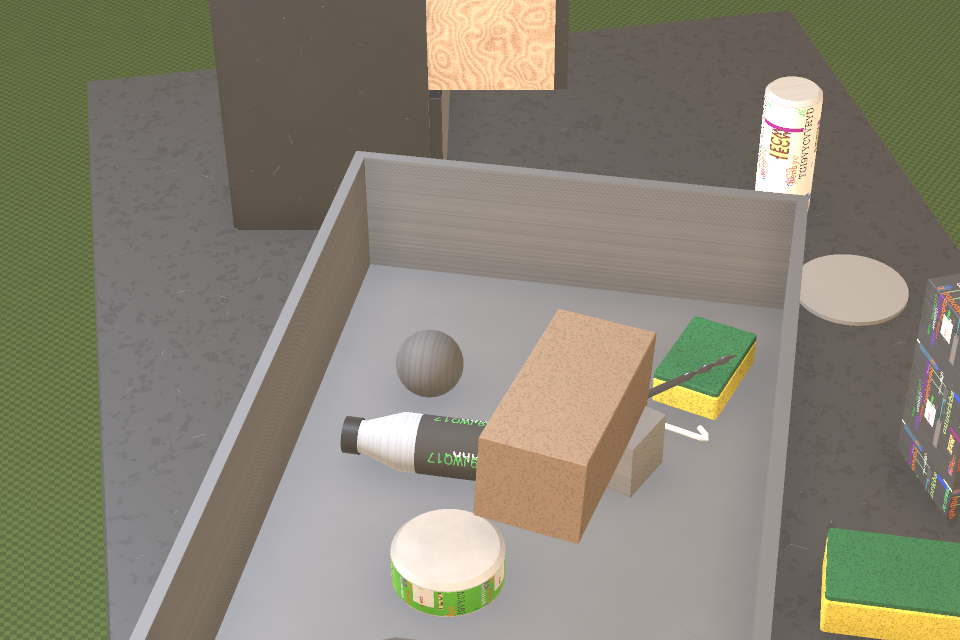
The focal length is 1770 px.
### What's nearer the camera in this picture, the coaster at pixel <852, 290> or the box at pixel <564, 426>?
I'd say the box.

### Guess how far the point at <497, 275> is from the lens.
Estimated at 162 centimetres.

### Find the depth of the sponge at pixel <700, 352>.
It's about 149 centimetres away.

